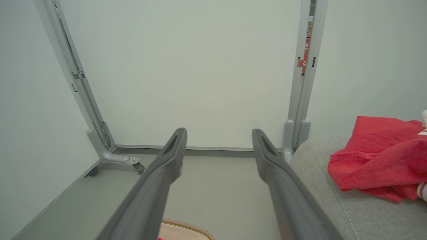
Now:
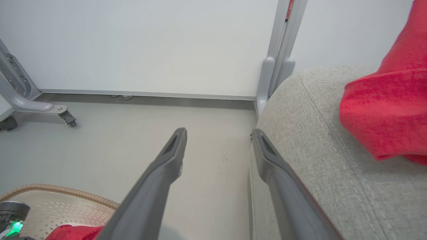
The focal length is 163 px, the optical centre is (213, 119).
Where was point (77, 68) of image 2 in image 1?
[148, 130]
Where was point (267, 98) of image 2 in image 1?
[292, 151]
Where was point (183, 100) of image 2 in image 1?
[222, 152]
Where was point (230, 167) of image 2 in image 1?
[267, 208]
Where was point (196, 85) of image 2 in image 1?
[234, 141]
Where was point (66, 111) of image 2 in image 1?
[138, 162]
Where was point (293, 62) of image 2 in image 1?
[309, 123]
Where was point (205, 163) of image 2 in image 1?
[247, 205]
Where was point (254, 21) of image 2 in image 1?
[275, 97]
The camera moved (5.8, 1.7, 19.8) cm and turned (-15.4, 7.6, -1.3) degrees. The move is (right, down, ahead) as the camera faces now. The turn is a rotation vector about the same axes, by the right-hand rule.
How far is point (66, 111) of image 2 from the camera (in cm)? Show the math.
In image 1: (138, 162)
Lens distortion: too large to triangulate
Depth by eye ≈ 58.8 cm
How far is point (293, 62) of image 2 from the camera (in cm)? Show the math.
In image 1: (309, 123)
Lens distortion: small
Corrected for the turn = (309, 123) rotated by (15.4, -7.6, 1.3) degrees = (284, 81)
Shift in y = 81 − 62 = 19 px
Pixels from centre = 81 − 119 = -38 px
Depth = (focal length × move down − pixels from centre × move ahead) ÷ shift = (163 × 1.7 − (-38) × 19.8) ÷ 19 = (277.1 − (-752.4)) ÷ 19 = 1029.5 ÷ 19 = 54.2 cm
